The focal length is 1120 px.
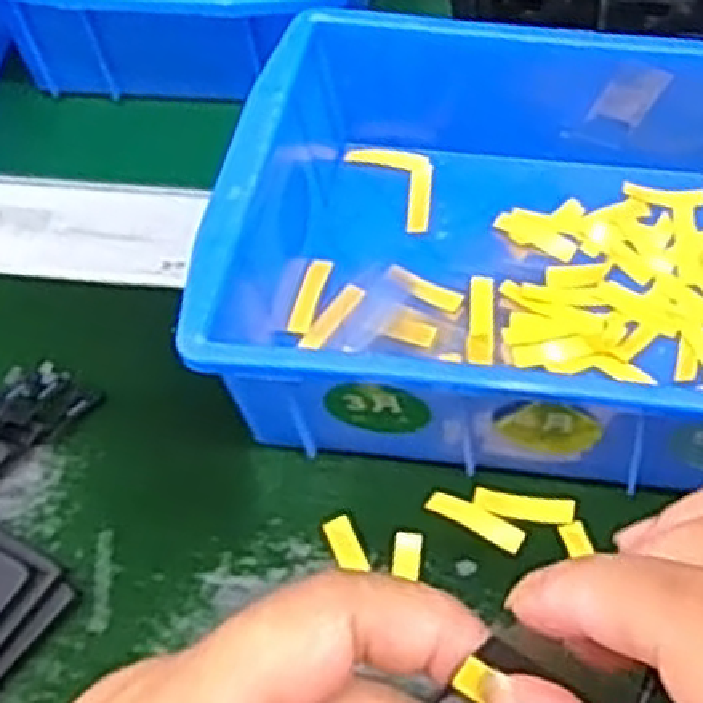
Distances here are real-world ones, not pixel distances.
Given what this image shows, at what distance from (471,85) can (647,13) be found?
0.074 metres

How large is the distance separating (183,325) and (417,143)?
5.34 inches

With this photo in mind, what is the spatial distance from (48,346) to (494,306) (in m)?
0.144

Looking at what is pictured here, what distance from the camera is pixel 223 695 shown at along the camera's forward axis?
20.3 centimetres

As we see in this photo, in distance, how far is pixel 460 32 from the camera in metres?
0.348

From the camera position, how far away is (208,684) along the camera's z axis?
204 mm

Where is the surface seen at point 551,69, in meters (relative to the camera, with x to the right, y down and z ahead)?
(0.064, -0.091, 0.351)

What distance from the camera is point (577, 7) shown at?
0.384 metres

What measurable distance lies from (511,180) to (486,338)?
70 mm

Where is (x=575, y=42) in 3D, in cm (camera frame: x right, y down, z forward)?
(7.0, -9.7, 34.0)

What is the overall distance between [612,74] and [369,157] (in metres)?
0.096

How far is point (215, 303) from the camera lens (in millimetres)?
308

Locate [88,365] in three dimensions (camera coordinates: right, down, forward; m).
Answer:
(-0.081, 0.003, 0.379)

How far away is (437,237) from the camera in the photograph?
0.377m

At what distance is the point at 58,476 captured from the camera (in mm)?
357

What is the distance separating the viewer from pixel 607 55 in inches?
13.38

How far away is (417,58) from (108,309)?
5.14 inches

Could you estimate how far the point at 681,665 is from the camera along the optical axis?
0.585 ft
